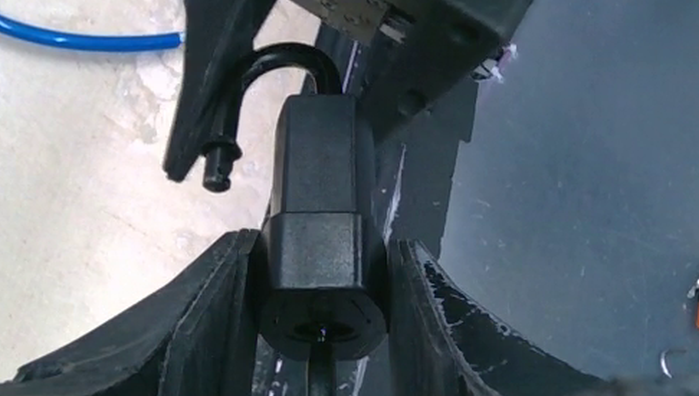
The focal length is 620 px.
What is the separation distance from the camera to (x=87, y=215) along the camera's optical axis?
0.443m

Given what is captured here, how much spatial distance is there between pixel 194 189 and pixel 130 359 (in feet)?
1.343

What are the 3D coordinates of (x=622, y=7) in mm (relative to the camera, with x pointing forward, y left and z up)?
(697, -318, 222)

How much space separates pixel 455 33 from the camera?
147 mm

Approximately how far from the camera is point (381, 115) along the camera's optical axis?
7.06 inches

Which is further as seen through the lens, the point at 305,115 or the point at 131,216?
the point at 131,216

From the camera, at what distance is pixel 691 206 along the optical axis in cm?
64.9

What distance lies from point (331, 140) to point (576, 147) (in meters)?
0.531

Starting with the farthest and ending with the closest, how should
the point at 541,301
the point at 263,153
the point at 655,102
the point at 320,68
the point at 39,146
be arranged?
the point at 655,102 → the point at 541,301 → the point at 263,153 → the point at 39,146 → the point at 320,68

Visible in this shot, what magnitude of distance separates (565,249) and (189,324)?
536 millimetres

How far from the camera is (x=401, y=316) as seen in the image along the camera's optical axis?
0.377 feet

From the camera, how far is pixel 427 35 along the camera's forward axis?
5.98 inches

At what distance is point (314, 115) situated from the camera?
141 mm

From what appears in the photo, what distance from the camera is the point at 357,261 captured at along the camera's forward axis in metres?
0.121

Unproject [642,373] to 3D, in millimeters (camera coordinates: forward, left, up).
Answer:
(571, -267, -159)

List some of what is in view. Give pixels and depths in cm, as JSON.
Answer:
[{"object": "black padlock", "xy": [318, 177], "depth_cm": 13.2}]

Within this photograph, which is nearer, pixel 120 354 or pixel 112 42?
pixel 120 354
